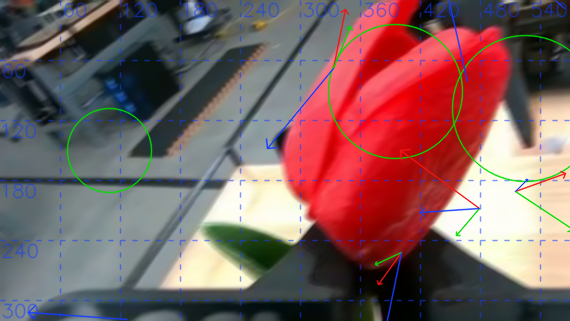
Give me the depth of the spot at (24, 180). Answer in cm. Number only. 353
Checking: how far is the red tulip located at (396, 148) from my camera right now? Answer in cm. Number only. 7
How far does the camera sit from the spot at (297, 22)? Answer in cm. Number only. 369
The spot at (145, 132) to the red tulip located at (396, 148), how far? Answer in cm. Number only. 336
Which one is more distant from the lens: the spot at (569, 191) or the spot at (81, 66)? spot at (81, 66)
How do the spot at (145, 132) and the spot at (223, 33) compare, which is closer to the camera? spot at (145, 132)
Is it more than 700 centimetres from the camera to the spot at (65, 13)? nope
